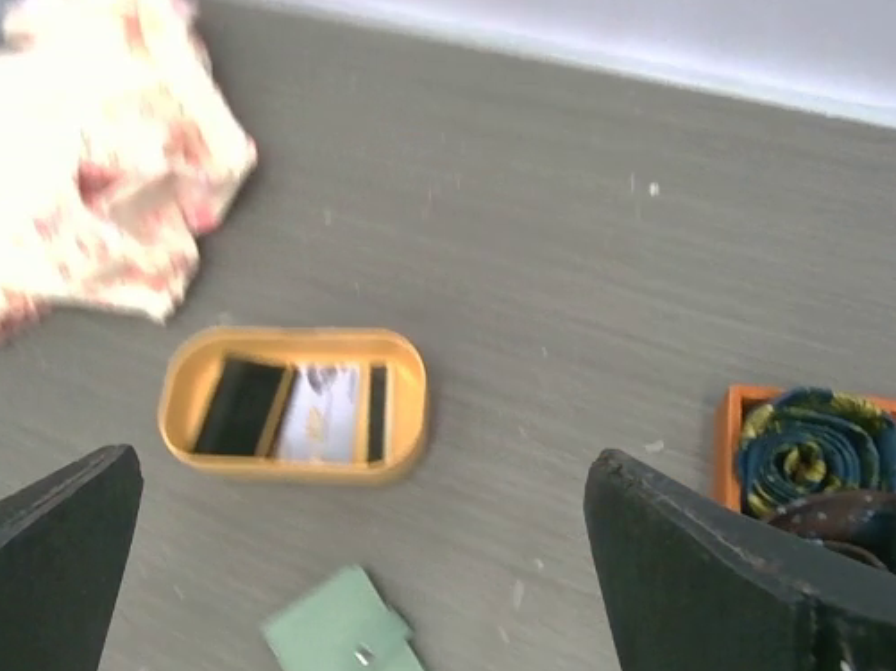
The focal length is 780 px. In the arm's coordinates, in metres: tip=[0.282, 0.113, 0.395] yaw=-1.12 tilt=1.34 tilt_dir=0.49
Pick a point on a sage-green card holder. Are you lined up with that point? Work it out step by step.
Sage-green card holder: at (335, 634)
Where the gripper would land if lowered straight down: (471, 668)
Gap right in the picture ≈ -0.087 m
Gap up in the picture ≈ 0.022 m
Picture right, in the arm's axes = (cos(yaw), sin(yaw)) = (cos(-1.12), sin(-1.12)) = (0.436, -0.900)
Picture up, in the arm's axes = (-sin(yaw), cos(yaw)) = (0.900, 0.436)
Move = gap right * picture right + gap up * picture up = -0.087 * (0.436, -0.900) + 0.022 * (0.900, 0.436) = (-0.018, 0.088) m
New position = tip + move = (0.282, 0.113) + (-0.018, 0.088) = (0.264, 0.201) m
Distance to move = sqrt((-0.018)^2 + 0.088^2) = 0.090 m
Lined up (within 0.02 m)? 0.090 >= 0.02, so no
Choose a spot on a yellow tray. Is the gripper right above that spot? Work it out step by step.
Yellow tray: at (272, 344)
Where the gripper would land if lowered straight down: (471, 668)
Gap right in the picture ≈ -0.135 m
Gap up in the picture ≈ 0.232 m
Picture right, in the arm's axes = (cos(yaw), sin(yaw)) = (cos(-1.12), sin(-1.12)) = (0.436, -0.900)
Picture up, in the arm's axes = (-sin(yaw), cos(yaw)) = (0.900, 0.436)
Move = gap right * picture right + gap up * picture up = -0.135 * (0.436, -0.900) + 0.232 * (0.900, 0.436) = (0.150, 0.223) m
New position = tip + move = (0.282, 0.113) + (0.150, 0.223) = (0.432, 0.336) m
Distance to move = sqrt(0.150^2 + 0.223^2) = 0.269 m
Lined up (within 0.02 m)? 0.269 >= 0.02, so no
